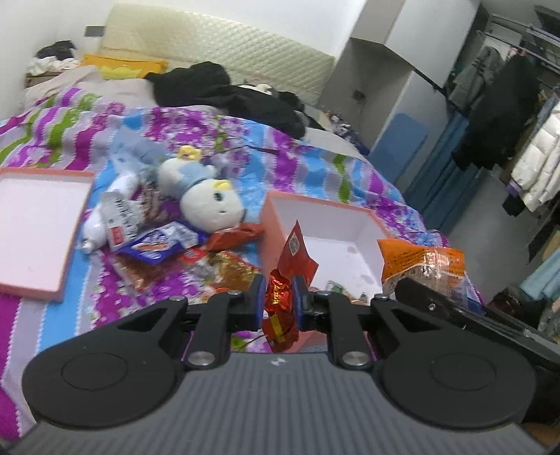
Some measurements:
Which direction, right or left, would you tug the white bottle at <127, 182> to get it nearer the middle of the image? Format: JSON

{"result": "right"}

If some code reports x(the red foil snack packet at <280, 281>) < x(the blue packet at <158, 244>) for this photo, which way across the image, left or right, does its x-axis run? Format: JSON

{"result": "left"}

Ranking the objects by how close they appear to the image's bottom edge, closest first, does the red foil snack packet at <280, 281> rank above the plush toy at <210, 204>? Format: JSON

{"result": "yes"}

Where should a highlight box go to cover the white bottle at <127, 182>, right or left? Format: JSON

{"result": "left"}

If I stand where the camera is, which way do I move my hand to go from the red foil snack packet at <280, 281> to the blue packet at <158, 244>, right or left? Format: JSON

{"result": "left"}

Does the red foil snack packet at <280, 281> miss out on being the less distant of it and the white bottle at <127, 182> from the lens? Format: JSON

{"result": "no"}

